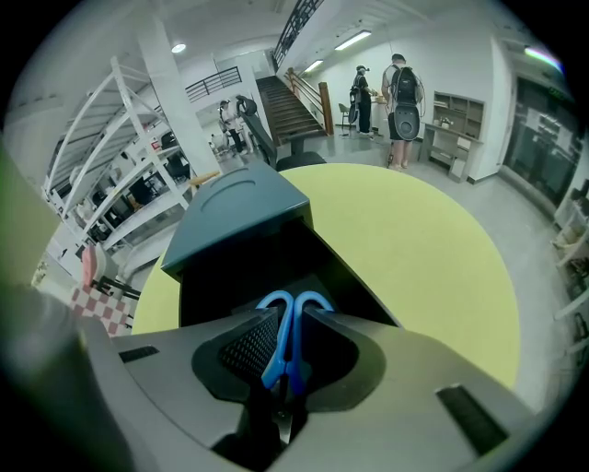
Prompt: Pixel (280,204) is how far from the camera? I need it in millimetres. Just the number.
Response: 121

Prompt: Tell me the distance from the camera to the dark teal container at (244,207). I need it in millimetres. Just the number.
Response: 132

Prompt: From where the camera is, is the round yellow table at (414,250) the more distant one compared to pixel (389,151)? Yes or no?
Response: No

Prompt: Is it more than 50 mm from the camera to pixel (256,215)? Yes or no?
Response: Yes

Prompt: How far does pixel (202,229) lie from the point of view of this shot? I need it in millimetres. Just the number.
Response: 124

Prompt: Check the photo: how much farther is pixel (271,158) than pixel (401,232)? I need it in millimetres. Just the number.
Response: 888

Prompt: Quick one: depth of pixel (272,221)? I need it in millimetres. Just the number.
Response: 115

